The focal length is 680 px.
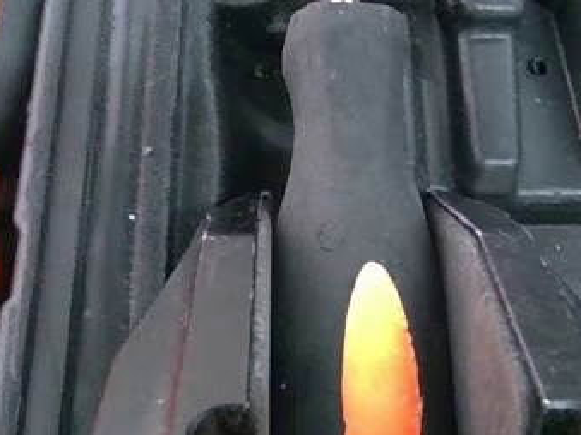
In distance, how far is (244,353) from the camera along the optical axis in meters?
0.065

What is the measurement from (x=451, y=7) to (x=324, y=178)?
0.045 m

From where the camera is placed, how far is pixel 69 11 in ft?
0.327

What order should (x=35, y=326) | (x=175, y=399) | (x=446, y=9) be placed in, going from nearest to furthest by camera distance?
(x=175, y=399) → (x=35, y=326) → (x=446, y=9)

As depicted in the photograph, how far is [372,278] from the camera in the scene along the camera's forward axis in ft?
0.256

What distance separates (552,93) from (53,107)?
0.079 metres

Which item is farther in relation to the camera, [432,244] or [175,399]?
[432,244]

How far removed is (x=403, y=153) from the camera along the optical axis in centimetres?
8.6

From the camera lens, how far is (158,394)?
63 millimetres

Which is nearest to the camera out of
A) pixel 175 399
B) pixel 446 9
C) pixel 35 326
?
pixel 175 399

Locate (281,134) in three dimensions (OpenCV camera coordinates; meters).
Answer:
(-0.001, -0.013, 0.106)

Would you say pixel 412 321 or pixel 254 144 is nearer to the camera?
pixel 412 321

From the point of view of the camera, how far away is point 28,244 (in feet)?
0.288

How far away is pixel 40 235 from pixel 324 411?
0.142ft

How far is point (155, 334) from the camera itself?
0.229 ft

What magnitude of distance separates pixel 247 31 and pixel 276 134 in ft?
0.060

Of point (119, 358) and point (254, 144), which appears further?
point (254, 144)

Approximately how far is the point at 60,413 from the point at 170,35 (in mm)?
54

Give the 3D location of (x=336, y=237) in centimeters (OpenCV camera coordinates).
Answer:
(0.5, 0.2, 8.0)

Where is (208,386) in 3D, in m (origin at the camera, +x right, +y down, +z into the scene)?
(-0.007, 0.015, 0.062)

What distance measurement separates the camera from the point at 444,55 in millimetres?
112

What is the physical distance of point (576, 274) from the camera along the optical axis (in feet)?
0.366
